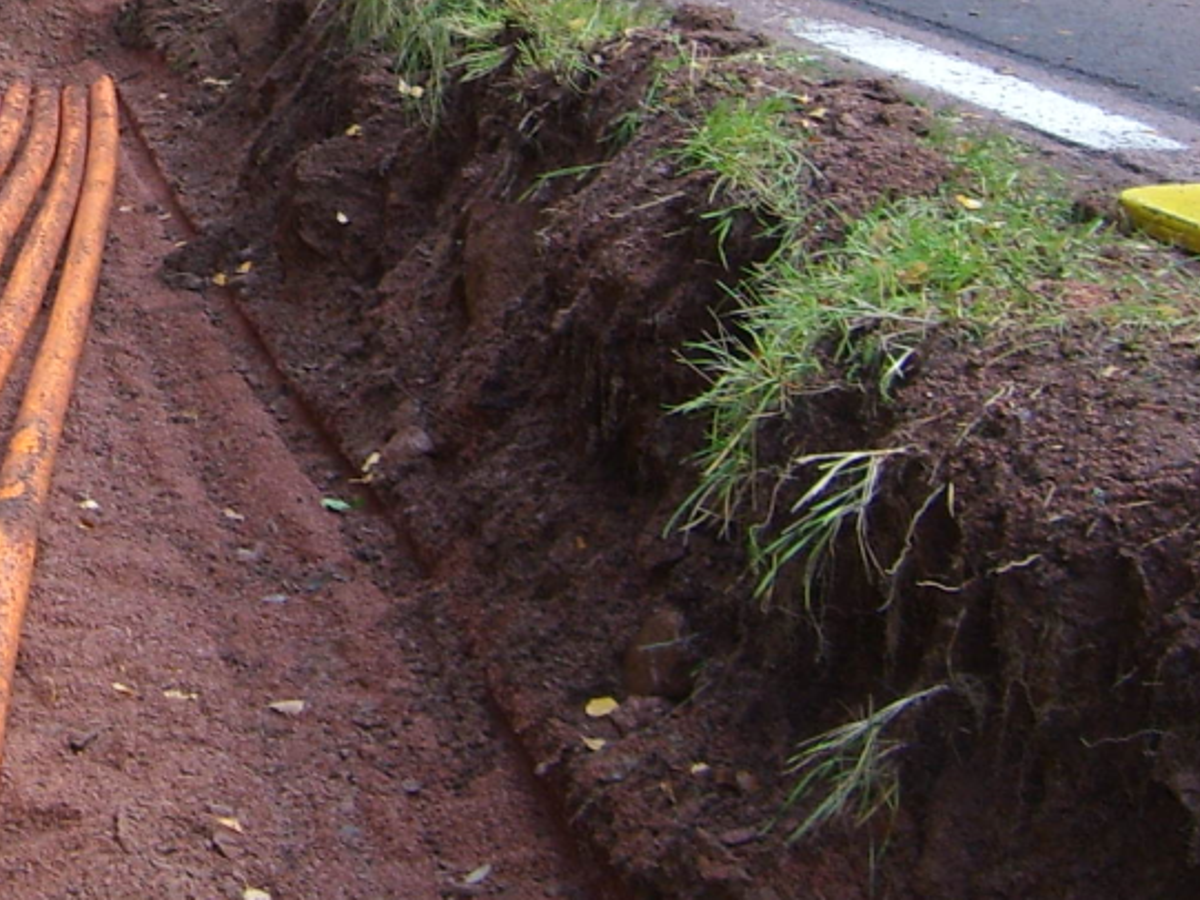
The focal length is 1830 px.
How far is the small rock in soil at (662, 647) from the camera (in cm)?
284.8
